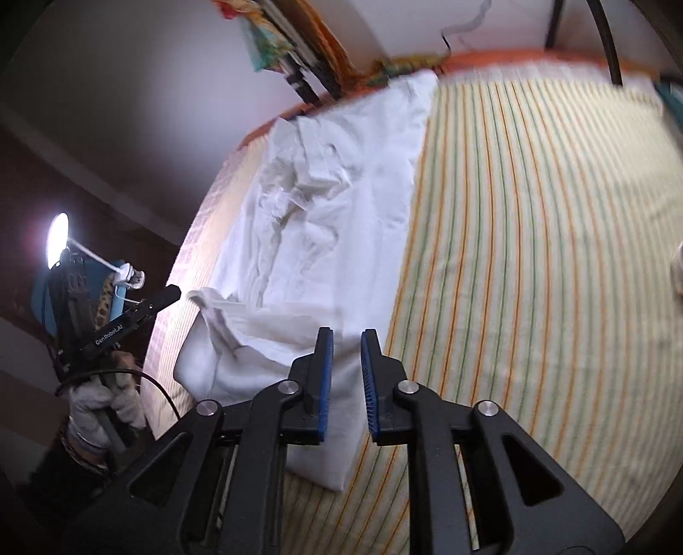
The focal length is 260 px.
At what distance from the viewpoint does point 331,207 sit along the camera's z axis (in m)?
0.225

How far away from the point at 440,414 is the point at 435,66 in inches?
15.11

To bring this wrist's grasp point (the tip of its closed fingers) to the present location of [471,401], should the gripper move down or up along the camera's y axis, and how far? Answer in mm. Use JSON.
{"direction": "down", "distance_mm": 28}

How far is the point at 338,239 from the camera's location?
0.204 meters

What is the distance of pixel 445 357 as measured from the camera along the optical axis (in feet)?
0.430

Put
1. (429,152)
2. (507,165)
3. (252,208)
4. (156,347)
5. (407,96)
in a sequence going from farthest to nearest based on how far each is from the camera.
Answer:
(156,347) → (252,208) → (407,96) → (429,152) → (507,165)

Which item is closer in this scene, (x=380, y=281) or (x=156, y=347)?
(x=380, y=281)

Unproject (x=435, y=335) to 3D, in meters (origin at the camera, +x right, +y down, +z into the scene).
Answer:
(0.052, 0.034, 0.139)

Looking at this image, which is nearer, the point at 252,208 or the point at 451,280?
the point at 451,280

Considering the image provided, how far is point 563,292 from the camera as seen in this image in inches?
4.11

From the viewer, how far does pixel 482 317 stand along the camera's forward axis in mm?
128

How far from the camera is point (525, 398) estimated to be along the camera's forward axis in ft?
0.318

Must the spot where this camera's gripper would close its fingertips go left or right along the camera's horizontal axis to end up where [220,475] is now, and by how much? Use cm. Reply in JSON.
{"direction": "left", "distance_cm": 3.3}

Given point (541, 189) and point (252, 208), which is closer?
point (541, 189)

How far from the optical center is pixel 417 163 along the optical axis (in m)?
0.196

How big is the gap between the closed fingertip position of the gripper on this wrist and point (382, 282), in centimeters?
5.3

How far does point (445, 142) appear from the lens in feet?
0.628

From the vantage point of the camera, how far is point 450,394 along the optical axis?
0.396 ft

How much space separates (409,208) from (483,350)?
0.108 metres

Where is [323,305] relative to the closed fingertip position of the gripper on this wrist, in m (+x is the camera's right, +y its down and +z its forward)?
(-0.014, -0.016, 0.052)

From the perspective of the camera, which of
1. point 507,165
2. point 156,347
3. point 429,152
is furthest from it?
point 156,347

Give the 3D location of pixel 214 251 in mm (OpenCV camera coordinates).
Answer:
(-182, -33, 343)

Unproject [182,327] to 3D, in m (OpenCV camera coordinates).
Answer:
(-0.230, 0.075, 0.322)

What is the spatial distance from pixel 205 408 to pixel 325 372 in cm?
4.3

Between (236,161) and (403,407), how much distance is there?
0.551 m

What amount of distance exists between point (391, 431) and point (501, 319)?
9.4 cm

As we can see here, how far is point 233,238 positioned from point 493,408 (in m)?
0.316
